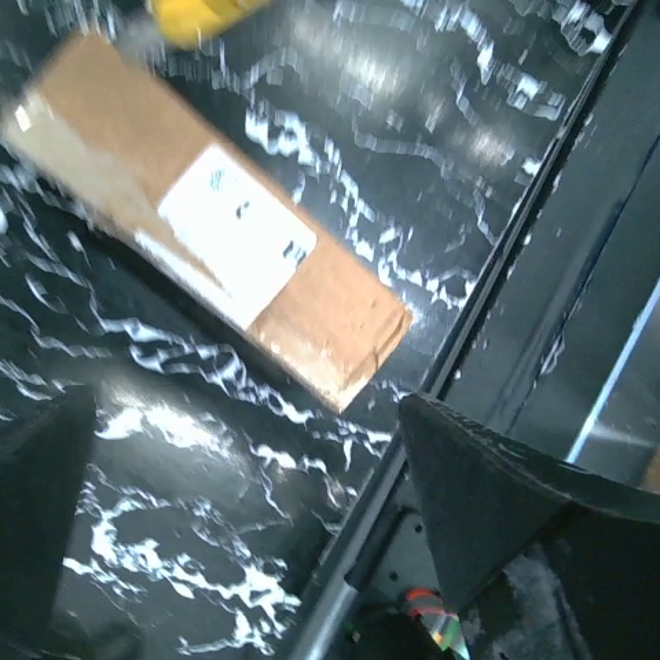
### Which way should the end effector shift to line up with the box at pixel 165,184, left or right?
left

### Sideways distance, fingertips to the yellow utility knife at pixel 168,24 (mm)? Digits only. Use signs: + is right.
-28

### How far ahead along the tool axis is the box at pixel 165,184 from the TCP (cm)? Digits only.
15.3

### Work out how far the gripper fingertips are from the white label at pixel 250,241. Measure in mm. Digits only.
152

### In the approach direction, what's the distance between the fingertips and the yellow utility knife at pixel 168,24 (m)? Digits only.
0.107

